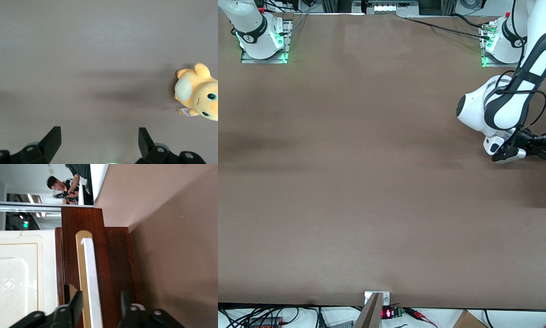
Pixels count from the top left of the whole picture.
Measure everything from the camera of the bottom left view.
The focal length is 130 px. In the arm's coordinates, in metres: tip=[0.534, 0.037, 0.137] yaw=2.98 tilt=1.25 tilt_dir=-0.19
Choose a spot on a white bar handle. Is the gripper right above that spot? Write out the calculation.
White bar handle: at (92, 279)
Spot straight below the gripper: (100, 290)
Error right in the image ≈ -0.009 m
Error up in the image ≈ 0.011 m
Image right, in the arm's axes = (cos(yaw), sin(yaw)) = (cos(2.98), sin(2.98)) = (-0.987, 0.161)
Image up, in the arm's axes = (-sin(yaw), cos(yaw)) = (-0.161, -0.987)
Move = error right × image right + error up × image up = -0.009 × (-0.987, 0.161) + 0.011 × (-0.161, -0.987) = (0.007, -0.012) m
New position = tip + move = (0.534, 0.037) + (0.007, -0.012) = (0.541, 0.025) m
Distance to move = √(0.007² + (-0.012)²) = 0.014 m
Lined up (within 0.02 m)? 0.014 < 0.02, so yes
